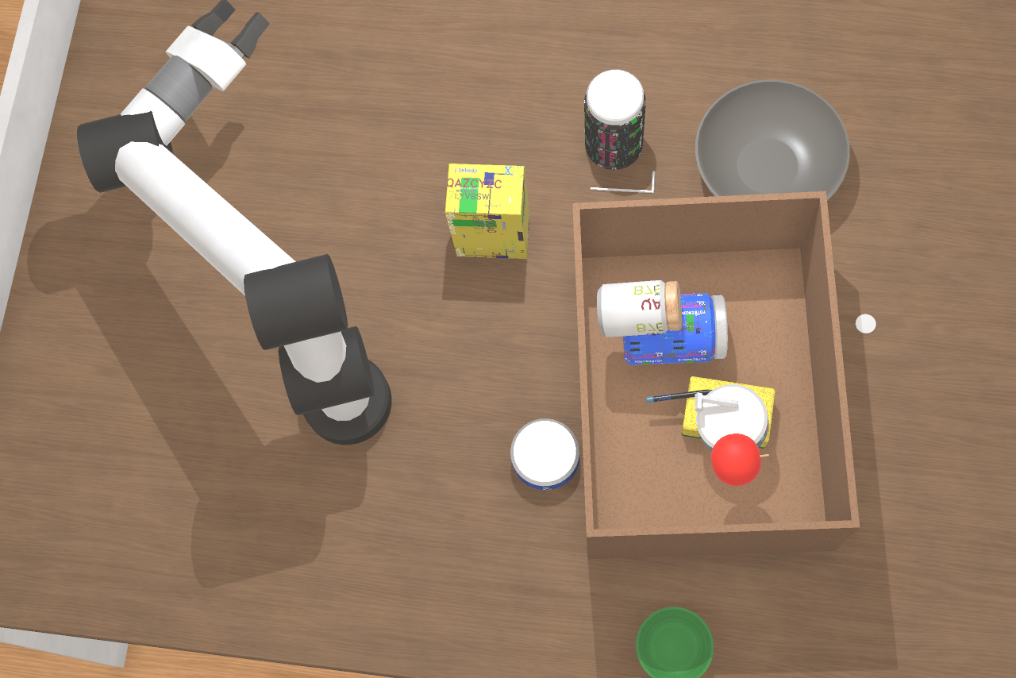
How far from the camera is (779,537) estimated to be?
1.587 meters

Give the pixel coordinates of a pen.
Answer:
(676, 395)

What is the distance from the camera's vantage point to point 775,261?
1809 millimetres

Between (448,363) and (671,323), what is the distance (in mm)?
313

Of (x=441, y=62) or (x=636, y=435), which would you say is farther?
(x=441, y=62)

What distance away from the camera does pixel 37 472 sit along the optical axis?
179.0 centimetres

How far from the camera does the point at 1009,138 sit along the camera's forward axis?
1.843 m

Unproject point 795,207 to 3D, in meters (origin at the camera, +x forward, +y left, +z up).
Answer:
(1.680, -0.346, 0.158)

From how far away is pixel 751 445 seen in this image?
63.38 inches

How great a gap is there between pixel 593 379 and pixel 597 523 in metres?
0.185

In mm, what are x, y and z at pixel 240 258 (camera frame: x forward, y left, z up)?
(1541, 294, 89)

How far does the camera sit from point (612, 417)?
1.762m

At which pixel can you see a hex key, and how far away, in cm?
(712,401), 166.3 cm

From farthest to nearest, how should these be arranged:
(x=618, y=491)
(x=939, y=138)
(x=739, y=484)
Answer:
(x=939, y=138), (x=618, y=491), (x=739, y=484)

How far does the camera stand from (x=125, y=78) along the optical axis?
1.950m

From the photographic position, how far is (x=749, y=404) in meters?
1.671

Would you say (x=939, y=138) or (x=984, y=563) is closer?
(x=984, y=563)

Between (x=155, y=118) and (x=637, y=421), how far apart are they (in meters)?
0.699

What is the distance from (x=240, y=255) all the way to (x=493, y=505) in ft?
1.488
